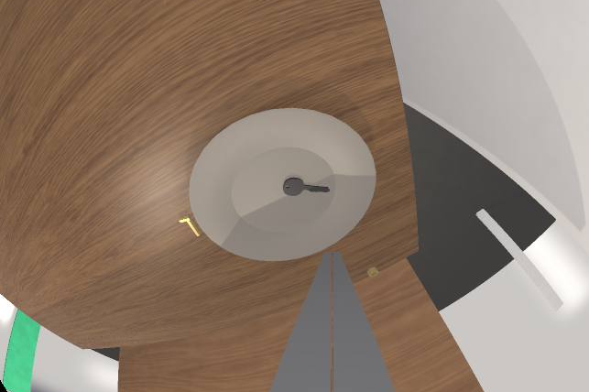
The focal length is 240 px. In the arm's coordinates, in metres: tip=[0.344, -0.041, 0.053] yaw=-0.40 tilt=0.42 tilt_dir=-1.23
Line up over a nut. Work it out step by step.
Nut: at (372, 271)
Spot straight below the gripper: (291, 142)
Offset right in the image ≈ 0.124 m
Offset up in the image ≈ -0.297 m
Image right, in the arm's axes = (cos(yaw), sin(yaw)) = (cos(-0.40), sin(-0.40)) = (0.921, -0.389)
Image up, in the arm's axes = (-sin(yaw), cos(yaw)) = (0.389, 0.921)
Move = offset right * image right + offset up * image up = 0.124 * (0.921, -0.389) + (-0.297) * (0.389, 0.921) = (-0.001, -0.322) m
Target = tip + move = (0.344, -0.041) + (-0.001, -0.322) = (0.343, -0.363) m
Distance to move = sqrt((-0.001)^2 + (-0.322)^2) = 0.322 m
Lined up to begin with (within 0.02 m)? 0.322 >= 0.02, so no
